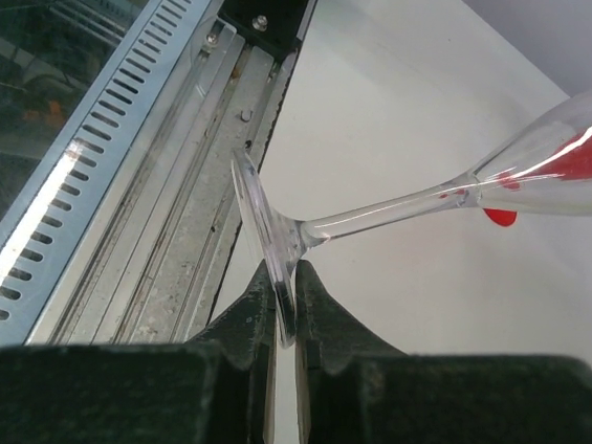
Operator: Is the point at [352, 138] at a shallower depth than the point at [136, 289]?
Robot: No
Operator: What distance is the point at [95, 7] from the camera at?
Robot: 297 mm
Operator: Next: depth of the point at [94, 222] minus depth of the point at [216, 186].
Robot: -52 mm
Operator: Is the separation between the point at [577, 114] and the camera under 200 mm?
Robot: Yes
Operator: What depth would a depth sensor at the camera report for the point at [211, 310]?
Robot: 266 mm
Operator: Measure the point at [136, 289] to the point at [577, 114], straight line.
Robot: 236 mm
